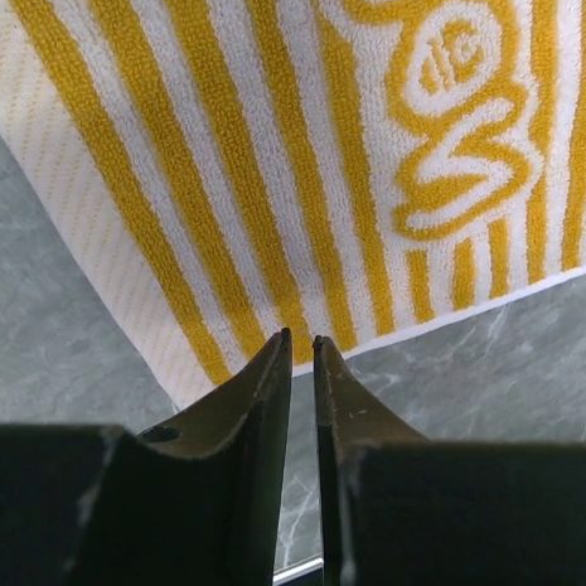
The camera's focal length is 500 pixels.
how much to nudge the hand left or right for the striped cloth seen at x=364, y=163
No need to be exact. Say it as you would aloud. Two centimetres to the right
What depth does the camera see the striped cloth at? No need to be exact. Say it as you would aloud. Fifteen centimetres
